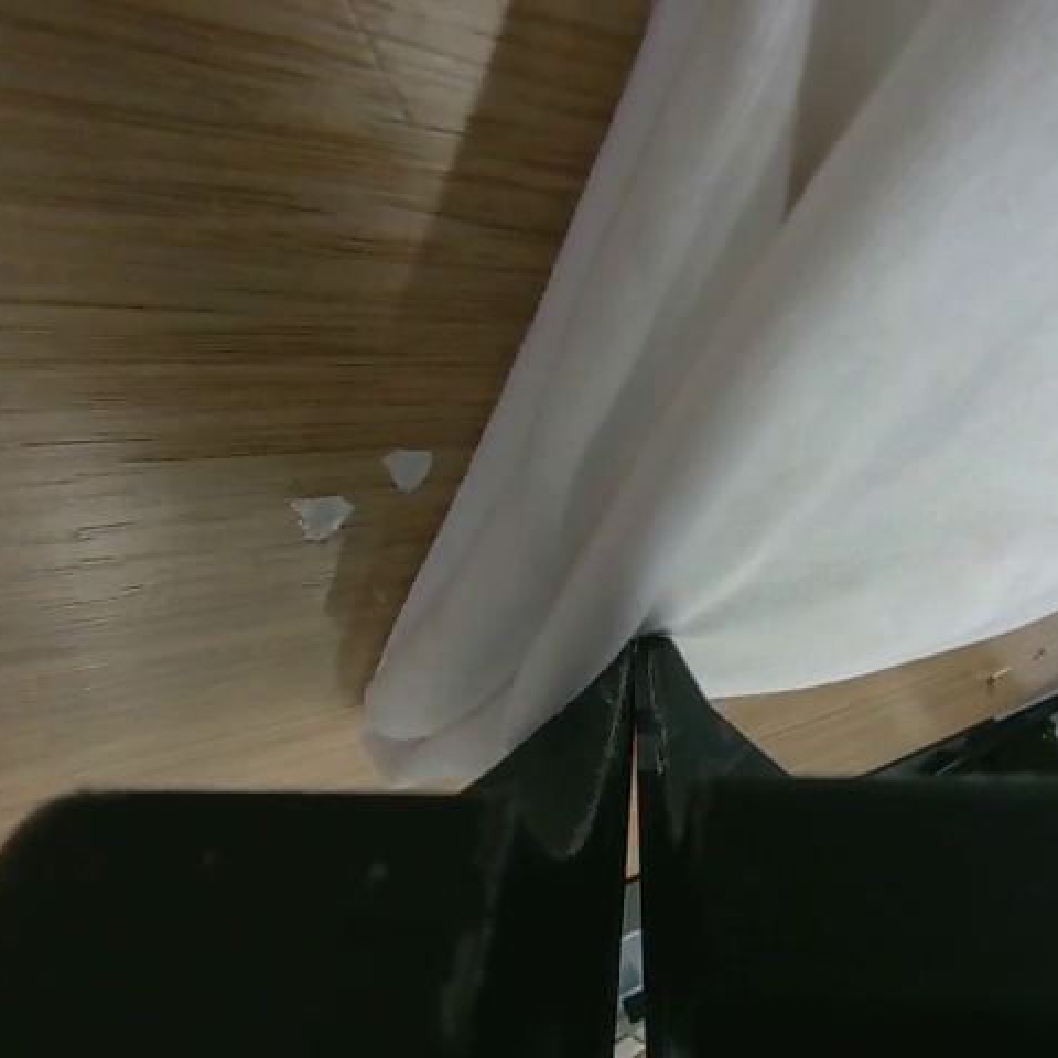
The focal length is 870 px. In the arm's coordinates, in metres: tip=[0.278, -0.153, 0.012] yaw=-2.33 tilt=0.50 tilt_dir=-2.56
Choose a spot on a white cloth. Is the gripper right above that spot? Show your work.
White cloth: at (946, 298)
Going straight down, the gripper lands at: (624, 617)
Error right in the image ≈ 0.036 m
Error up in the image ≈ 0.068 m
Image right, in the arm's axes = (cos(yaw), sin(yaw)) = (cos(-2.33), sin(-2.33)) = (-0.688, -0.725)
Image up, in the arm's axes = (-sin(yaw), cos(yaw)) = (0.725, -0.688)
Move = error right * image right + error up * image up = 0.036 * (-0.688, -0.725) + 0.068 * (0.725, -0.688) = (0.025, -0.073) m
Target = tip + move = (0.278, -0.153) + (0.025, -0.073) = (0.303, -0.226) m
Distance to move = sqrt(0.025^2 + (-0.073)^2) = 0.077 m
Lined up (within 0.02 m)? 0.077 >= 0.02, so no
